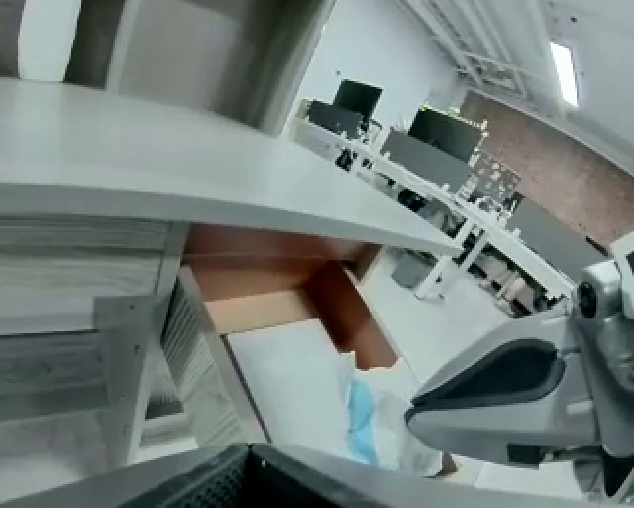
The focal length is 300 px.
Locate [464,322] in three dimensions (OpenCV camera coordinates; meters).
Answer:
(1.299, 0.556, 2.534)

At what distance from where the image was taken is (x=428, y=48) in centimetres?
408.7

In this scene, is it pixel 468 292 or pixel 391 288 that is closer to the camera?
pixel 391 288

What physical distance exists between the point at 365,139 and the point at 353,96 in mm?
526

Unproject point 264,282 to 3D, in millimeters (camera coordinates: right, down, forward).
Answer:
(-50, 27, 285)

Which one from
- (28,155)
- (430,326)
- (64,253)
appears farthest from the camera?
(430,326)

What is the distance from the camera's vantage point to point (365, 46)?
11.676 feet

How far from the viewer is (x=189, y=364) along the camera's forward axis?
173mm

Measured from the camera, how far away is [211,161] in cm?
17.0

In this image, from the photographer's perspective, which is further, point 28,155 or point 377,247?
point 377,247

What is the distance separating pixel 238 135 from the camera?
321 millimetres

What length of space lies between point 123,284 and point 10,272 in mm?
65

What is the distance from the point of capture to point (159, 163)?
0.13 meters

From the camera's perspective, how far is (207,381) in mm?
159

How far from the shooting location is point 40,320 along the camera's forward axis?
0.423ft

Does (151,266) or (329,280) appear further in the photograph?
(329,280)

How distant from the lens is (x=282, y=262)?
0.909 ft

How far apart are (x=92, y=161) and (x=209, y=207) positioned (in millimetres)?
53

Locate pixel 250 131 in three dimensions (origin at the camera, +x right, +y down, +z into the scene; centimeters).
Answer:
(-8.9, -17.7, 41.6)

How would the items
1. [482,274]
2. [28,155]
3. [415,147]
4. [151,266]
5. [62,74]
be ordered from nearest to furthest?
[28,155] < [151,266] < [62,74] < [415,147] < [482,274]

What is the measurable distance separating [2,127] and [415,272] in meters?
2.52

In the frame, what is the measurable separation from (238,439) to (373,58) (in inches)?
177.90

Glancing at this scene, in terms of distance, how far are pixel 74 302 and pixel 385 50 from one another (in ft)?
15.17
